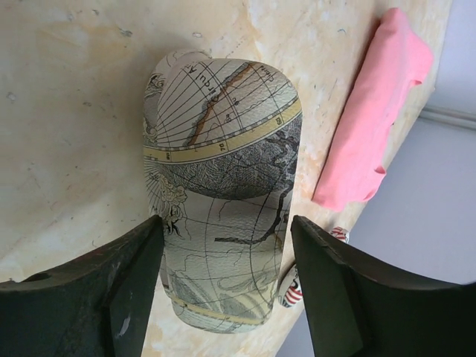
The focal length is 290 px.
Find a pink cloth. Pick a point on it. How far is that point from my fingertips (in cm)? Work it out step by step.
Where the fingertips would meet: pixel (230, 220), depth ≈ 14.9 cm
Pink cloth: pixel (399, 59), depth ≈ 33.0 cm
Forward = object depth - fingertip depth = 33.0 - 14.9 = 18.1 cm
Right of the fingertips ≈ 18.8 cm
Down from the fingertips ≈ -16.0 cm
Straight-line distance = √(forward² + right² + down²) = √(18.1² + 18.8² + (-16.0)²) = 30.6 cm
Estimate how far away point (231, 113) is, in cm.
11.1
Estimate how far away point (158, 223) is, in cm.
13.3
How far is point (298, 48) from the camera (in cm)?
23.6
